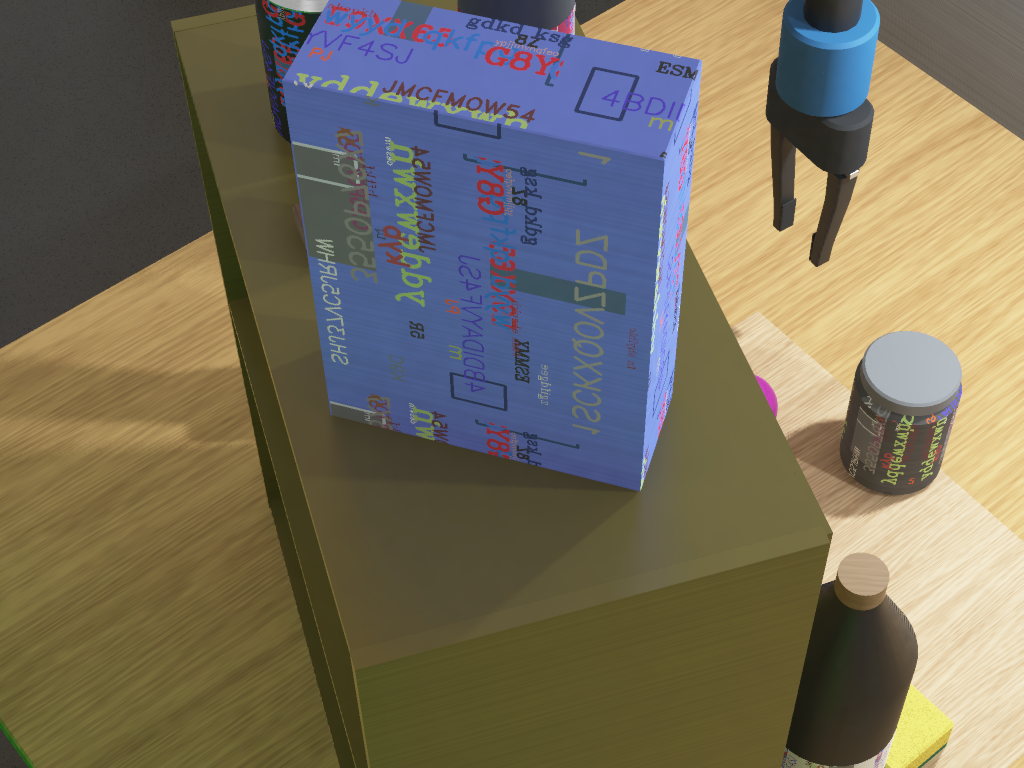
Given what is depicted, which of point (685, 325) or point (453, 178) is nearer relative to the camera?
point (453, 178)

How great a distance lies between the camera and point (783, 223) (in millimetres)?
1502

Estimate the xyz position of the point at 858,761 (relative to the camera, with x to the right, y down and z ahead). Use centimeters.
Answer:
(21.9, 23.9, 115.6)

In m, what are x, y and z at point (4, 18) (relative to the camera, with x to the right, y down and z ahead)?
(-0.794, -0.572, 2.860)

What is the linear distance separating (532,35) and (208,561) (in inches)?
31.17

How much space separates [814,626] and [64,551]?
2.123 feet

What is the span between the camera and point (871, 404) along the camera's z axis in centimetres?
140.8

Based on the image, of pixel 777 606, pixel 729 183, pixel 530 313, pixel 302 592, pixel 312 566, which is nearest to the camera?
pixel 530 313

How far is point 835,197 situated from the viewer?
4.608ft

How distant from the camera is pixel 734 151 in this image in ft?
5.673

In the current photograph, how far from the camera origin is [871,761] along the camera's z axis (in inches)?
45.91

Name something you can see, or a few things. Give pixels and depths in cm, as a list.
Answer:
- box [495,230]: 76.5 cm

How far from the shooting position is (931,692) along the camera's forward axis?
1.365 metres

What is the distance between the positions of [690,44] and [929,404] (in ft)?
1.905

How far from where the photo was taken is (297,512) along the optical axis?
1.167 metres

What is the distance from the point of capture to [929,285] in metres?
1.620

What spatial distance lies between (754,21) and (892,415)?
594 mm

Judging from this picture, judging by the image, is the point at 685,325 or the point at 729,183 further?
the point at 729,183
